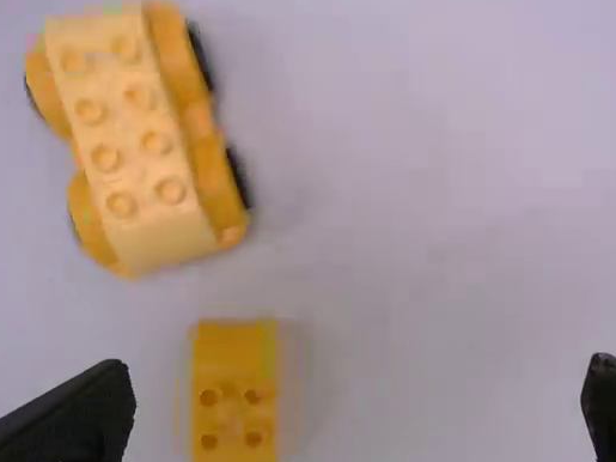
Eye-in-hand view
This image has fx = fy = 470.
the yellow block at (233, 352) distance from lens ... 17.2 cm
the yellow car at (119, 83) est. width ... 4.7 cm
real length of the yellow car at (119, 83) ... 8.5 cm
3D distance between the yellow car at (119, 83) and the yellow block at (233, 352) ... 10.0 cm
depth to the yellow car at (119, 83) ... 14.9 cm
